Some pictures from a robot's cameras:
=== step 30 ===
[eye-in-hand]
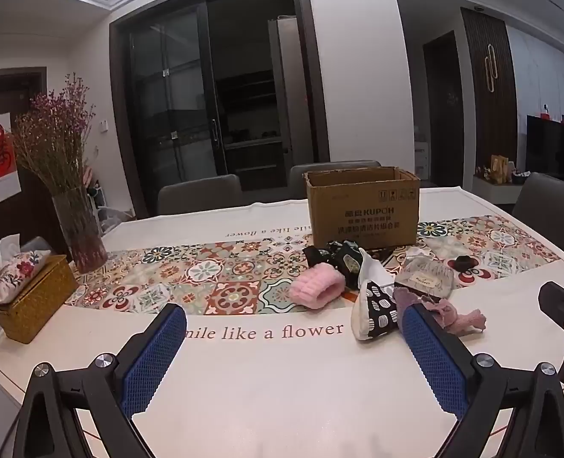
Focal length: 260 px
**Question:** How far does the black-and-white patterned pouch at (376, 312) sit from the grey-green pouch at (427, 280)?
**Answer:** The straight-line distance between the grey-green pouch at (427, 280) and the black-and-white patterned pouch at (376, 312) is 151mm.

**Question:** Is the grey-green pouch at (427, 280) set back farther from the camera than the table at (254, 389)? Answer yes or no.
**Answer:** Yes.

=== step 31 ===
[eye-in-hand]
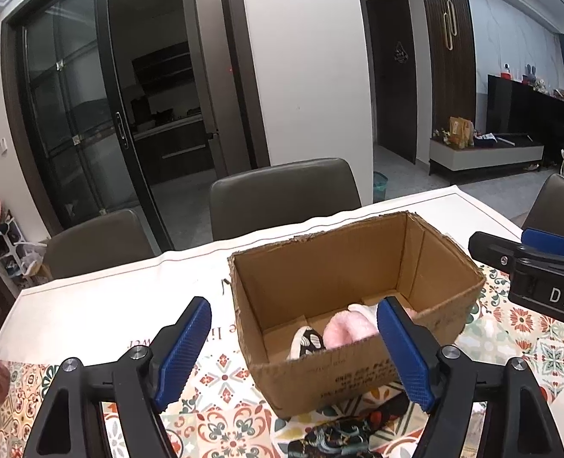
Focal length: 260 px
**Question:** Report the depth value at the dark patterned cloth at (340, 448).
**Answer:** The z-distance from the camera to the dark patterned cloth at (340, 448) is 171mm.

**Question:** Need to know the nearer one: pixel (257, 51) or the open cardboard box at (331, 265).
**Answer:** Depth-wise, of pixel (257, 51) and the open cardboard box at (331, 265), the nearer is the open cardboard box at (331, 265).

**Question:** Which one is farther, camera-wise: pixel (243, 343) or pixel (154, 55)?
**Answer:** Depth comparison of pixel (243, 343) and pixel (154, 55): the farther is pixel (154, 55).

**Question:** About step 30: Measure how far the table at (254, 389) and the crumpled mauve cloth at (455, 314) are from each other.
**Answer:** The distance from the table at (254, 389) to the crumpled mauve cloth at (455, 314) is 275mm.

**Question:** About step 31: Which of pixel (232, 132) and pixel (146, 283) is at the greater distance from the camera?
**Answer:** Comparing pixel (232, 132) with pixel (146, 283), the object at greater depth is pixel (232, 132).

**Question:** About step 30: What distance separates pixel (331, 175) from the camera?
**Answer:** The estimated depth of pixel (331, 175) from the camera is 624mm.

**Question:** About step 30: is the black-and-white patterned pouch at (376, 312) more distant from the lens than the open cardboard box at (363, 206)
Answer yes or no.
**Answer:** No.

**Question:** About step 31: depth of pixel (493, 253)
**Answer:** The distance between the lens and pixel (493, 253) is 114mm.

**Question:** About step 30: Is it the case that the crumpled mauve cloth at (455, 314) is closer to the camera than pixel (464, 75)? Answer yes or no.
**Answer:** Yes.

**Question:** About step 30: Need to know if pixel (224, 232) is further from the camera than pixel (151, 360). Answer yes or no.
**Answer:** Yes.

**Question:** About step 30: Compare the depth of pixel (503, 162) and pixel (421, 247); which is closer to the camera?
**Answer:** Comparing how far pixel (503, 162) and pixel (421, 247) are from the camera, the nearer is pixel (421, 247).

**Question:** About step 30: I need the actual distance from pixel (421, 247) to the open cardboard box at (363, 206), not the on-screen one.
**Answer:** From pixel (421, 247) to the open cardboard box at (363, 206) it is 172mm.

